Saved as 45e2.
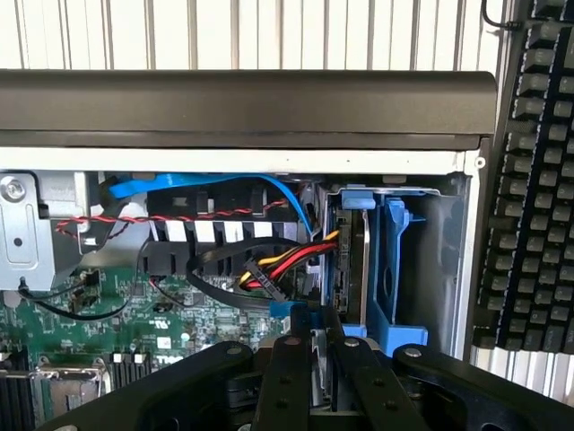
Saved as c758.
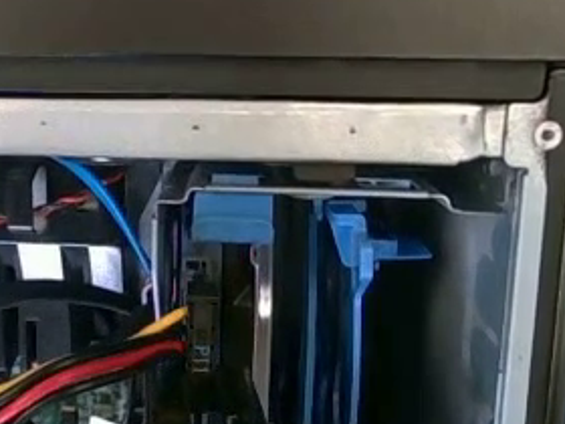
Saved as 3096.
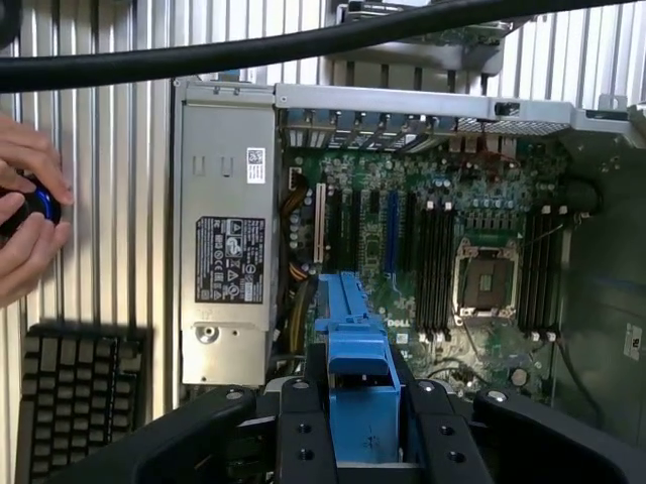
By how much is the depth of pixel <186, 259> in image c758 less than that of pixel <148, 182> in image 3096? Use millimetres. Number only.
282

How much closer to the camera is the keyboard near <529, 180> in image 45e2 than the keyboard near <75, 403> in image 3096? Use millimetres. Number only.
129

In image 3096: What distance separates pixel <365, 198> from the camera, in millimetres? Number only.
447

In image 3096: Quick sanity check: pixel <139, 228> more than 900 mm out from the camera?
no

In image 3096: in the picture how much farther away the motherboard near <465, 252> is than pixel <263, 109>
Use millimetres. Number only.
169

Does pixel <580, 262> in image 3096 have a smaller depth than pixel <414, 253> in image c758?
no

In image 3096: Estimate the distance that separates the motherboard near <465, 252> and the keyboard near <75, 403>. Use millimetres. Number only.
469

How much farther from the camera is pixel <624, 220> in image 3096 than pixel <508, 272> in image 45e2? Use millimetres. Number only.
52

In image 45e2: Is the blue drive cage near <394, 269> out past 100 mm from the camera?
yes

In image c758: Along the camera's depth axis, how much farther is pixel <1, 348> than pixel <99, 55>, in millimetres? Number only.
92

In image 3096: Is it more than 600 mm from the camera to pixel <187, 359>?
no

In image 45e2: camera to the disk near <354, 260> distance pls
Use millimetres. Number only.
191

